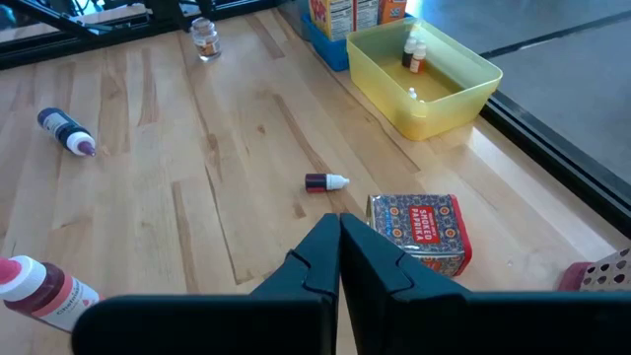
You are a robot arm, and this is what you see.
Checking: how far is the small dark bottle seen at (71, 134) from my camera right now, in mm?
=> Around 398 mm.
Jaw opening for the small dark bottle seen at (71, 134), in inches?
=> Around 1.2 in.
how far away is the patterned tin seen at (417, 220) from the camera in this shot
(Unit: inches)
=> Around 11.1 in.
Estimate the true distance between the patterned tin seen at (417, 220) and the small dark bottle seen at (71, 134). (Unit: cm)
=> Around 42.1 cm.
